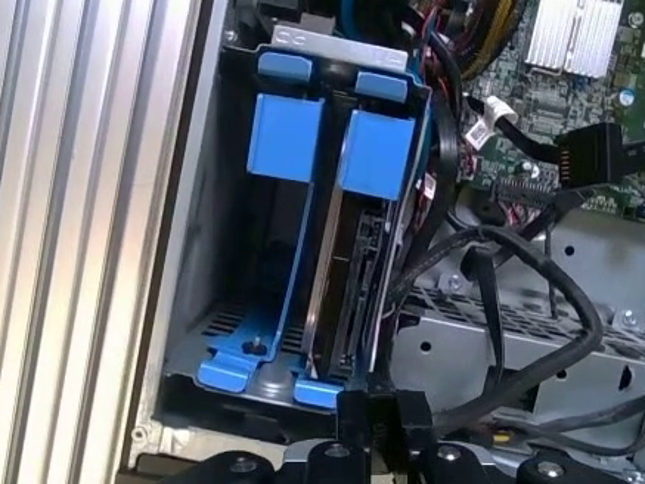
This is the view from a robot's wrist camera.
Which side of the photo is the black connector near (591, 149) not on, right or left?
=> left
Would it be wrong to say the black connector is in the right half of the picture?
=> no
